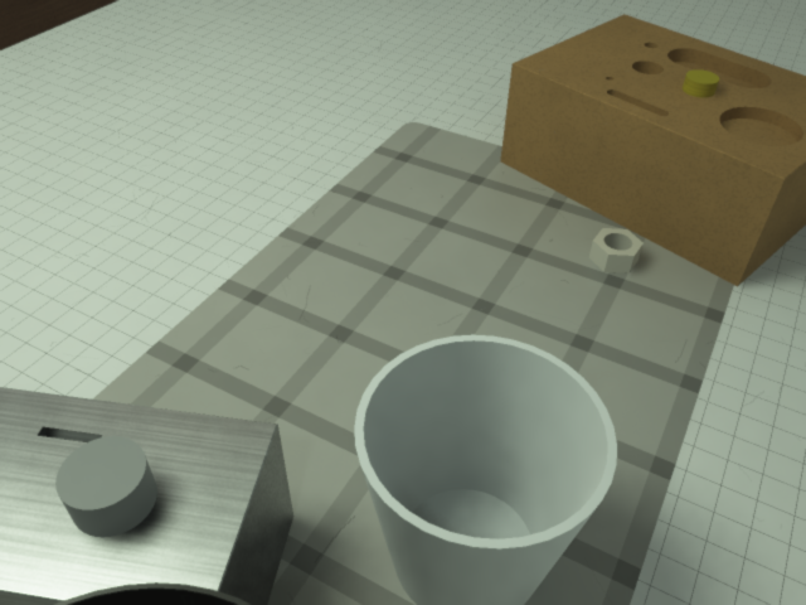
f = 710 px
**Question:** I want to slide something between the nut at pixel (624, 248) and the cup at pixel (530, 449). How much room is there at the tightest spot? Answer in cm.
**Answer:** 17 centimetres.

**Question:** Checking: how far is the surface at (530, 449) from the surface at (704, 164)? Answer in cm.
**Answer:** 21 centimetres.

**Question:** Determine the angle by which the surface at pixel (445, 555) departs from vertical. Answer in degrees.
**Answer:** 9 degrees.

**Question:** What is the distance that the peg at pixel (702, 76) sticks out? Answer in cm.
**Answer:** 1 centimetre.

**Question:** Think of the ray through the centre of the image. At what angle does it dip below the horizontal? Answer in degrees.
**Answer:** 43 degrees.

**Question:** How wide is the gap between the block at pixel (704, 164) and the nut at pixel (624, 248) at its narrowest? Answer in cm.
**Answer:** 2 centimetres.

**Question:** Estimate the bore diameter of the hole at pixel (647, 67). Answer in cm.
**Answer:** 2 centimetres.

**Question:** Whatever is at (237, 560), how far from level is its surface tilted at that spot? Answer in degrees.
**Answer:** 89 degrees.

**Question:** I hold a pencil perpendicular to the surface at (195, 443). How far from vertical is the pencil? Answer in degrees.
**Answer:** 0 degrees.

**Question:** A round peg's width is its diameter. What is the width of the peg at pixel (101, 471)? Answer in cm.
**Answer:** 3 centimetres.

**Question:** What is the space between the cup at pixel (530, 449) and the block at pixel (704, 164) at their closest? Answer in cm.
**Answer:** 19 centimetres.

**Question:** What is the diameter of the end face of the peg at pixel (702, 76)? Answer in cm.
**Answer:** 2 centimetres.

